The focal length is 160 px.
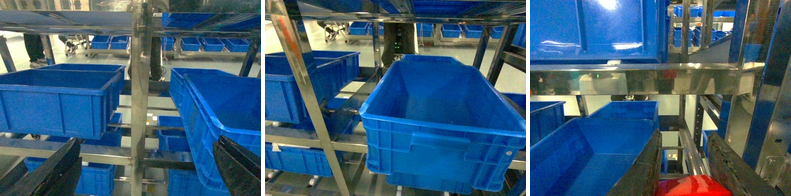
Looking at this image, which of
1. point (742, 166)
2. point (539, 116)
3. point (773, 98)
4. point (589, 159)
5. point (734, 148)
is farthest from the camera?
point (539, 116)

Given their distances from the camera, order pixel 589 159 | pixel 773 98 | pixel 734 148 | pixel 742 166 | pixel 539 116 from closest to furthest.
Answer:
pixel 742 166, pixel 773 98, pixel 734 148, pixel 589 159, pixel 539 116

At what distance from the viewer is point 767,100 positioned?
23.5 cm

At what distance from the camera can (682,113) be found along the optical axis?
1015mm

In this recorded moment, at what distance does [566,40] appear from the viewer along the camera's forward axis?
271mm

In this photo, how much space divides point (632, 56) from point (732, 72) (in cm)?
15.8

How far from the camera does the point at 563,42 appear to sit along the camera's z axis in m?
0.272

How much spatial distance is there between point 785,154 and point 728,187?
32.3 cm

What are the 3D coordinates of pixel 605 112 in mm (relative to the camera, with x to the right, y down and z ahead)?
(-326, 60, 931)

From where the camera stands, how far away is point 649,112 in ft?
3.457

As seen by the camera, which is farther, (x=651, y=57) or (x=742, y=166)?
(x=651, y=57)

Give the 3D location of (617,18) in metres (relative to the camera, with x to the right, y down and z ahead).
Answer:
(-0.073, -0.132, 0.260)

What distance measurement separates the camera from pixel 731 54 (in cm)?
25.6

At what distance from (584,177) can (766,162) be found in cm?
55.4

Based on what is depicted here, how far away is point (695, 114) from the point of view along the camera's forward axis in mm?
988

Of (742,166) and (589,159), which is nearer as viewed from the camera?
(742,166)

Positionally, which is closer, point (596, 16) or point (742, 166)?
point (742, 166)

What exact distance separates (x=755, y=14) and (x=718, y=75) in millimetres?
83

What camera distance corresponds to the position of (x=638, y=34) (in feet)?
0.875

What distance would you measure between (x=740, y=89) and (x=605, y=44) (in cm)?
22.4

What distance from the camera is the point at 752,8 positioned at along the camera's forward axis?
196 millimetres

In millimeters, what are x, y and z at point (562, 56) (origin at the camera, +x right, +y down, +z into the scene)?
(-172, -78, 278)

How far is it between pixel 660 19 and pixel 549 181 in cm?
57.0
